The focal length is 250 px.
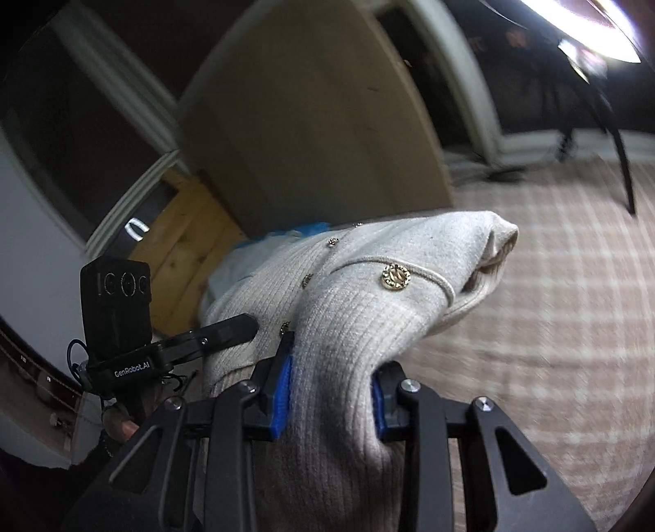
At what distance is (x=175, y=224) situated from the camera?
65.1cm

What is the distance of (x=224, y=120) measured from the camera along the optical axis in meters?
0.498

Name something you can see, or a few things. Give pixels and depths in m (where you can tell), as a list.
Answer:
- gold button [396,277]: 0.111 m
- checked carpet [553,307]

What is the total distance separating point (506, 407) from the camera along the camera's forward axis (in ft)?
0.547

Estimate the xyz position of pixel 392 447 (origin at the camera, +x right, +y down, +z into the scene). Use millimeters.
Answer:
(23, 61, 72)

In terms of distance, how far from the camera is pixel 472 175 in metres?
0.390

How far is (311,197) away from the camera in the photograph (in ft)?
1.786

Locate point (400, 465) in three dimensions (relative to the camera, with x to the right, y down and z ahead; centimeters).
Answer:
(2.7, 7.0, 7.0)

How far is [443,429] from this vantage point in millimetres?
60

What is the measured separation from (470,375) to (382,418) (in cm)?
19.5

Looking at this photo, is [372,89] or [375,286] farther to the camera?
[372,89]

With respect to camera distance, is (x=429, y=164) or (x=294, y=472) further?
(x=429, y=164)

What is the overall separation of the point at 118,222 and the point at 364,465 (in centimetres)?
85.4

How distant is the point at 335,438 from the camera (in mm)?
80

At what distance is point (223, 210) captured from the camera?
29.51 inches

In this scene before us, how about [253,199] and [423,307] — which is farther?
[253,199]

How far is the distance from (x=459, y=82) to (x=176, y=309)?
2.813 ft

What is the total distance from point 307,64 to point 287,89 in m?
0.066
